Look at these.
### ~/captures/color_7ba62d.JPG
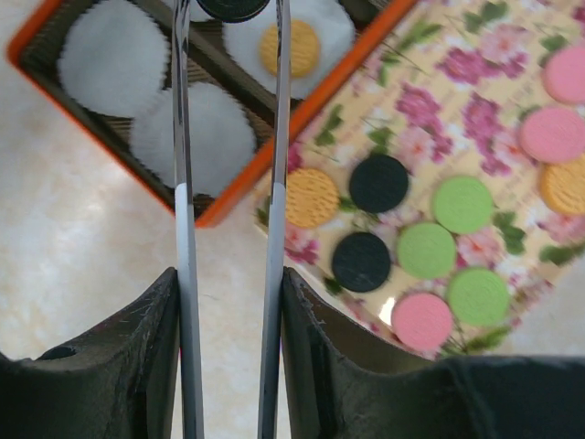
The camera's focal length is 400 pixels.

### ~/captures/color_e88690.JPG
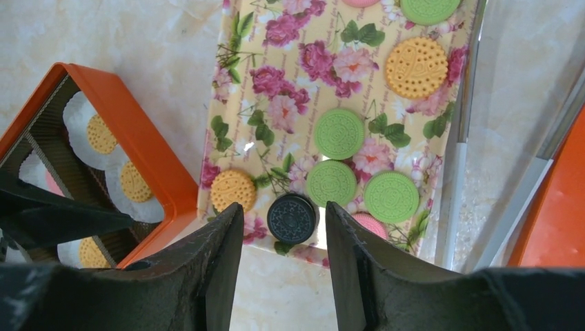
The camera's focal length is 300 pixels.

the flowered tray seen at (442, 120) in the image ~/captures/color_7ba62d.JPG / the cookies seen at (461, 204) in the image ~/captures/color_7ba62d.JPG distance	0.068m
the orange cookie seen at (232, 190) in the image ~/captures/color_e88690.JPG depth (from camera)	0.294m
